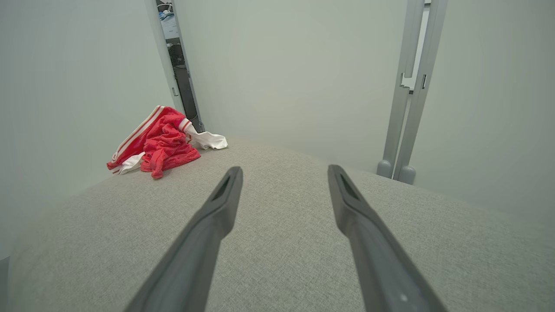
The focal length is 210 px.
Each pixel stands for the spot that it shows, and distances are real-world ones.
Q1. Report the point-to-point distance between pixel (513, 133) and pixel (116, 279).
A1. roughly 787 mm

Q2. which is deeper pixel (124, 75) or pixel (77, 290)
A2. Pixel (124, 75).

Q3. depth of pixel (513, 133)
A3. That's 461 mm.

